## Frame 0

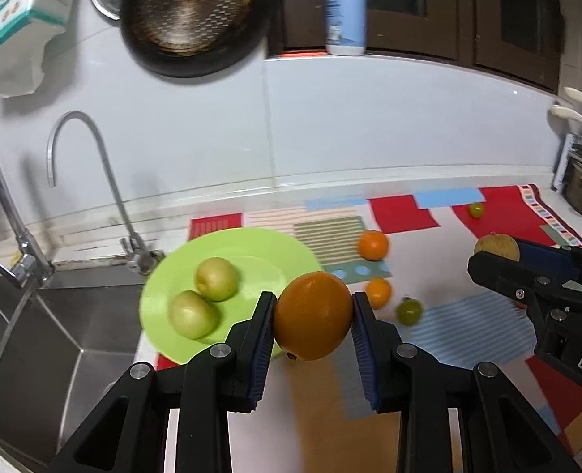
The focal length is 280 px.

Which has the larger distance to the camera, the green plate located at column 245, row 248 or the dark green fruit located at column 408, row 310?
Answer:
I think the green plate.
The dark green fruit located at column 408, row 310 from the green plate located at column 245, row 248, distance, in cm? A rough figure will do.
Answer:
They're about 22 cm apart.
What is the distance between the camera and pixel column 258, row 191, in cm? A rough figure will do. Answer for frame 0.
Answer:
44 cm or so.
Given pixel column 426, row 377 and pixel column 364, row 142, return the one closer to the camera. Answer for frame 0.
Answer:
Pixel column 426, row 377, by the look of it.
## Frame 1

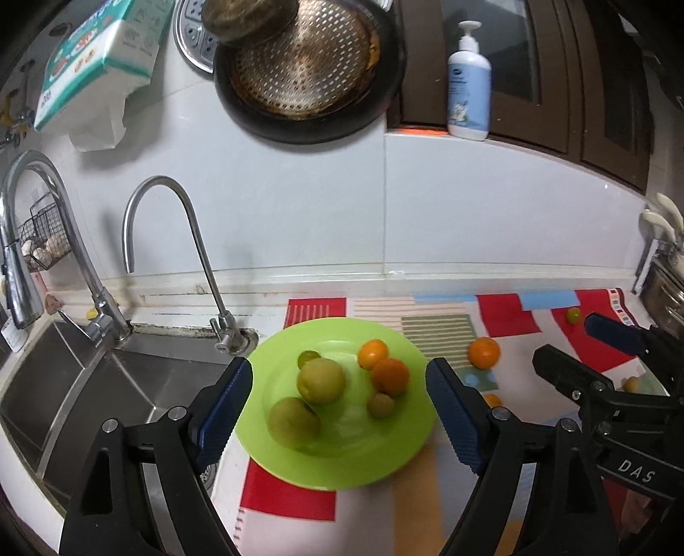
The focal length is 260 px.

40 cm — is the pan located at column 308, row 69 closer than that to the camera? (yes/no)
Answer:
Yes.
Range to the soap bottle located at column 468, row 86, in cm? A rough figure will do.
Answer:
Looks like 23 cm.
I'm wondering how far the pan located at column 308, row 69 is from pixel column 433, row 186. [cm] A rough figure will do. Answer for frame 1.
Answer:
Estimated: 21 cm.
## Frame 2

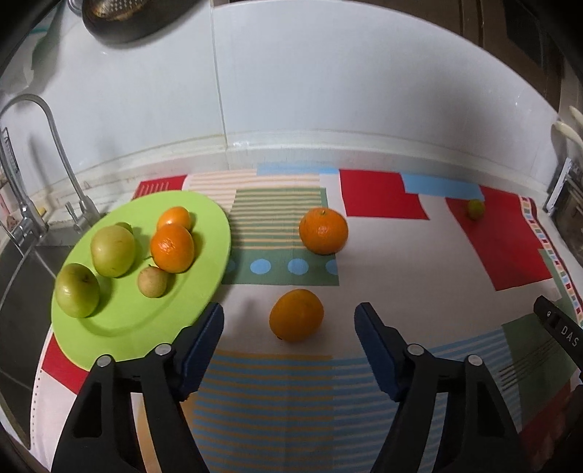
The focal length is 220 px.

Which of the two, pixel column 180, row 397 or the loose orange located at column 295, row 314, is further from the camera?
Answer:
Looks like the loose orange located at column 295, row 314.
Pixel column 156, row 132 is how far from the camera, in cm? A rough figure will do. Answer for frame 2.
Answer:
25 cm or so.
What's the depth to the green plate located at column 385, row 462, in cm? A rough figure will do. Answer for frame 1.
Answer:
19 cm from the camera.
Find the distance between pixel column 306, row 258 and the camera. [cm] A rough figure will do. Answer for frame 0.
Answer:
It's roughly 33 cm from the lens.
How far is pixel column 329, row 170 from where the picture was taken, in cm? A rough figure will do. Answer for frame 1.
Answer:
It's about 31 cm away.
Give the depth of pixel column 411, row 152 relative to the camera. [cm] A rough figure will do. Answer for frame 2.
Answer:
About 26 cm from the camera.
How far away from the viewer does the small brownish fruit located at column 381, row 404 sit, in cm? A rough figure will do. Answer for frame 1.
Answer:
I'd say 23 cm.
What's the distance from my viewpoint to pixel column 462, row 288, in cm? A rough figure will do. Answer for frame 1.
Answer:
38 cm from the camera.
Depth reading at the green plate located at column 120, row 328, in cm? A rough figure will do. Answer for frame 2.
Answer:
It's about 13 cm away.
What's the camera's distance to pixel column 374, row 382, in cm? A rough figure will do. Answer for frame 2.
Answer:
Roughly 12 cm from the viewpoint.
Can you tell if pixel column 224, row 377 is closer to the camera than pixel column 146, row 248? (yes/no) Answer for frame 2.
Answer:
Yes.
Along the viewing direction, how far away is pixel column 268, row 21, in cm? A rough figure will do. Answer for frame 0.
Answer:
About 28 cm from the camera.
